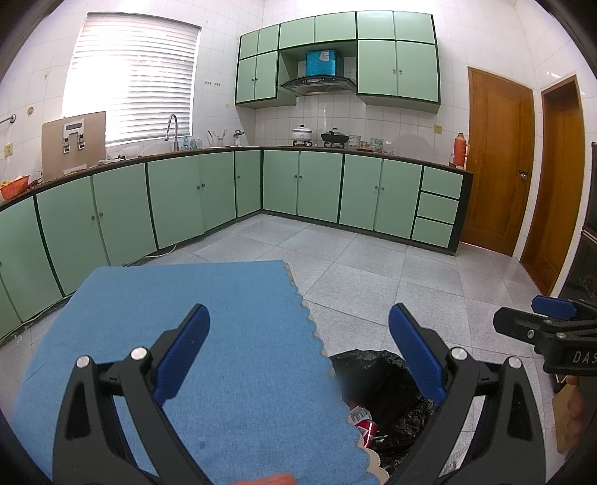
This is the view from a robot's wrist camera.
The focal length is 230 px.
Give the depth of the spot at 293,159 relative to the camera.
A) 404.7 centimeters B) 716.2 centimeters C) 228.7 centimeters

C

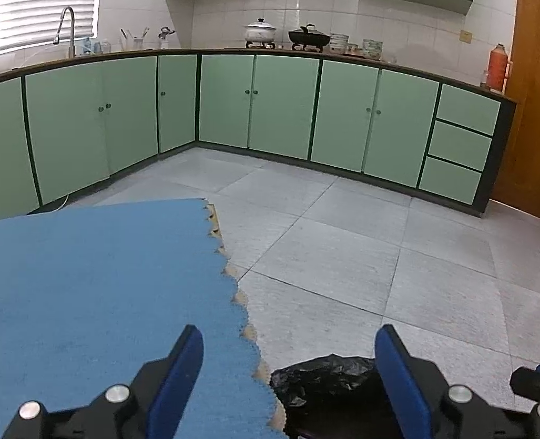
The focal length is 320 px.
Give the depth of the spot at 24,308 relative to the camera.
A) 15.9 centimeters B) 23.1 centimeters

B

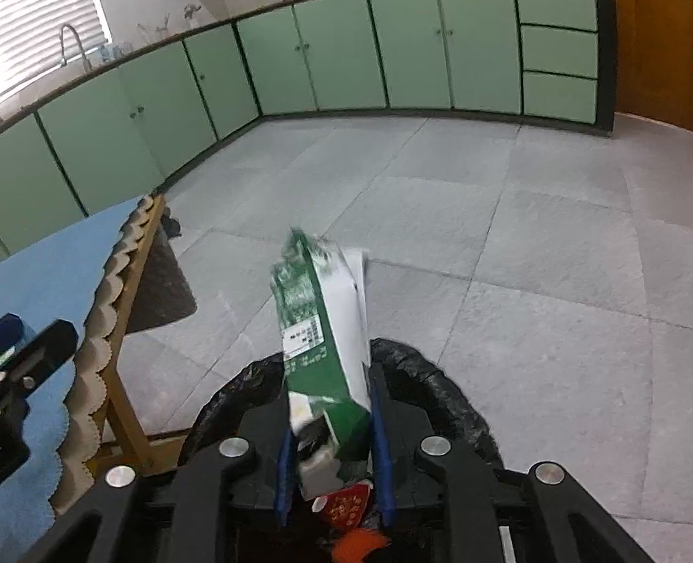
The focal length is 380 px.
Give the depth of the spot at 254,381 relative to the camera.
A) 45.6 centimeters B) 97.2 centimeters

A

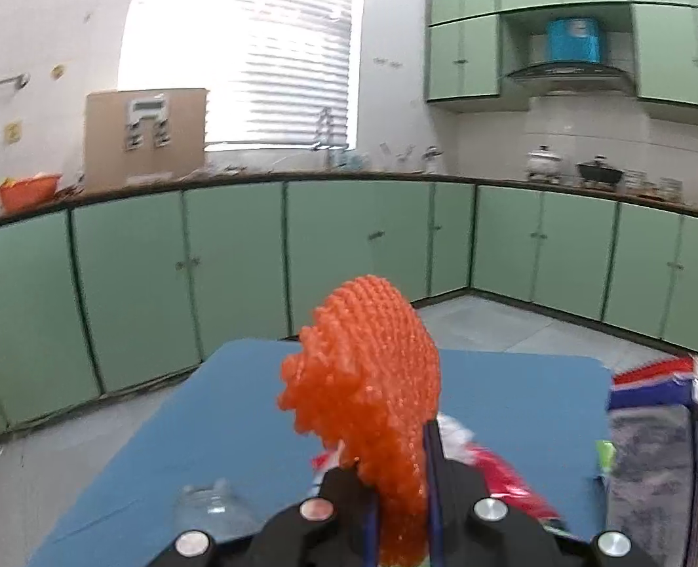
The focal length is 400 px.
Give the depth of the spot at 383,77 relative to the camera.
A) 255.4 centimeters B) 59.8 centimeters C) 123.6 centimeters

A

